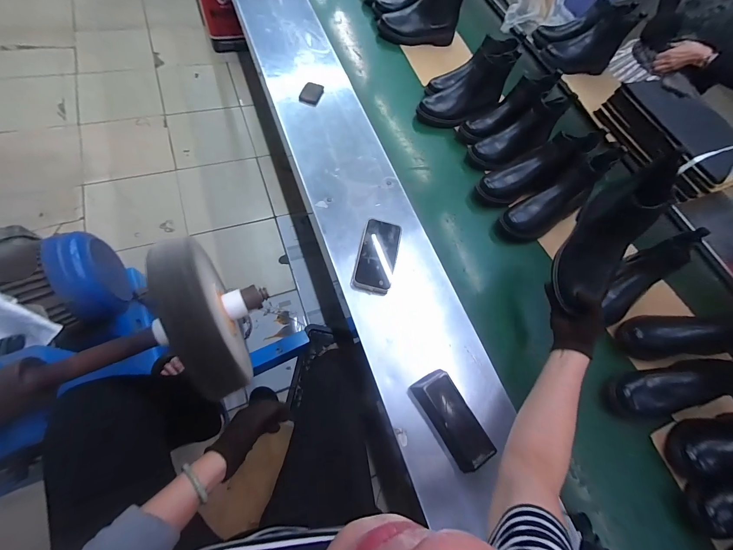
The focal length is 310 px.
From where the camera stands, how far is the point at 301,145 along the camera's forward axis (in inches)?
30.10

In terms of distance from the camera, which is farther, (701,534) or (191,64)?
(191,64)

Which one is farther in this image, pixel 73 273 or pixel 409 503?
pixel 73 273

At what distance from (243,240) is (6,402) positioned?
108.9 cm

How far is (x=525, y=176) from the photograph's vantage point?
2.487ft

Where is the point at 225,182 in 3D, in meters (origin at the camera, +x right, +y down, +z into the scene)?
(-0.716, -0.469, 1.567)

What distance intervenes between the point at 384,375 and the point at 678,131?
1.06 m

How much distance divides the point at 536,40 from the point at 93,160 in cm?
198.9

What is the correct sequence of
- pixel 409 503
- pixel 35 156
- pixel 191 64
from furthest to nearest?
pixel 191 64, pixel 35 156, pixel 409 503

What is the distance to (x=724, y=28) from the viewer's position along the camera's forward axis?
0.89 metres

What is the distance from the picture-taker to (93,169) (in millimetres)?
1488

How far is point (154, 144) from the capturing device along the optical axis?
160.1 cm

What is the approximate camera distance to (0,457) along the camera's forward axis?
47.8 cm

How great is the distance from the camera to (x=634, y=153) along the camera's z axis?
35.17 inches

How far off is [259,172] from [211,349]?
1425 mm

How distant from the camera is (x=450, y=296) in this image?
64.5 centimetres

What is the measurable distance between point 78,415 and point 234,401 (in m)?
0.79

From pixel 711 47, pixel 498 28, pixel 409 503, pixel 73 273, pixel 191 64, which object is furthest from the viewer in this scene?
pixel 191 64

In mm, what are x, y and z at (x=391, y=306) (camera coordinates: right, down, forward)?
(50, 64, 634)

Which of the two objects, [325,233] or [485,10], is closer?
[325,233]

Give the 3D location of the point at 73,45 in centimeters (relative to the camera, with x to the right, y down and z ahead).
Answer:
(-172.0, -134.7, 180.7)

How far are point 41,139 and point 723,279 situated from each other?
8.832 ft

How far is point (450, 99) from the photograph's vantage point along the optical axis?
2.812 ft
